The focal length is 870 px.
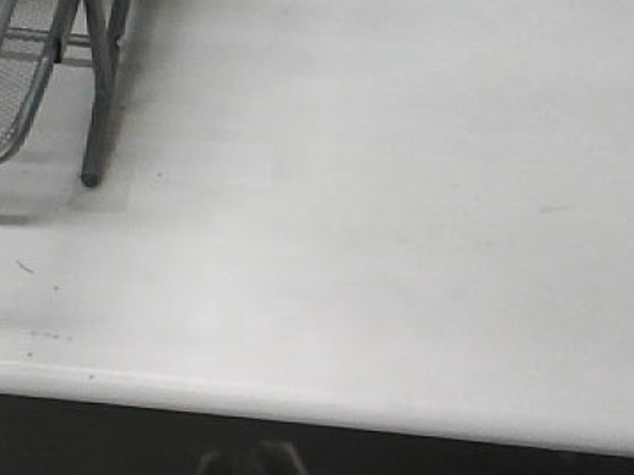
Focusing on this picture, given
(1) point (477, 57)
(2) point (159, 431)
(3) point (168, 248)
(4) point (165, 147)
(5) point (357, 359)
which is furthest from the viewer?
(2) point (159, 431)

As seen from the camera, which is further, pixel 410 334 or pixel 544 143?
pixel 544 143

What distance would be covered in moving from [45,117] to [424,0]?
23.9cm

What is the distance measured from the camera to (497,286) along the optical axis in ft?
1.423

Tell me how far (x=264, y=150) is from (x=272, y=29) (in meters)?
0.093

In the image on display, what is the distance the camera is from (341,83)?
1.652 ft

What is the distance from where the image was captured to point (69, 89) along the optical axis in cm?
48.7

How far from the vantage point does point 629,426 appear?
15.66 inches

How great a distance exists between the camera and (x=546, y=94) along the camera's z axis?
20.02 inches

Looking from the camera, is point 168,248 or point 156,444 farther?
point 156,444

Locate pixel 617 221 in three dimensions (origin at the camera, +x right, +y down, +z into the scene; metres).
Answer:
(0.152, -0.008, 0.461)

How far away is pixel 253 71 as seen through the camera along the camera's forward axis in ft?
1.657

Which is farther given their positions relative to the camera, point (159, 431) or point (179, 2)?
point (159, 431)

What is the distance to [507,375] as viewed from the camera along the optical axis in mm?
407

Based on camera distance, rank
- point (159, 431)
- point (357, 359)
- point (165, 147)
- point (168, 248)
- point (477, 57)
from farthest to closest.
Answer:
point (159, 431) > point (477, 57) > point (165, 147) > point (168, 248) > point (357, 359)

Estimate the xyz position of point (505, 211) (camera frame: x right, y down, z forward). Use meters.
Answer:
(0.096, -0.013, 0.460)

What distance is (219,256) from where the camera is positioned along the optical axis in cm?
43.2

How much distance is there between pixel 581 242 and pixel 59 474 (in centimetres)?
81.5

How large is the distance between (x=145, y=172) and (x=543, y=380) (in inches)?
8.84

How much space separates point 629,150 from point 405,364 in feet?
0.601

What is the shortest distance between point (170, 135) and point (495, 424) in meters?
0.227

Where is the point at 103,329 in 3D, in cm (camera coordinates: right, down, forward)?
(-10.1, 4.4, 40.5)

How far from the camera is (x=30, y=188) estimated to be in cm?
44.8
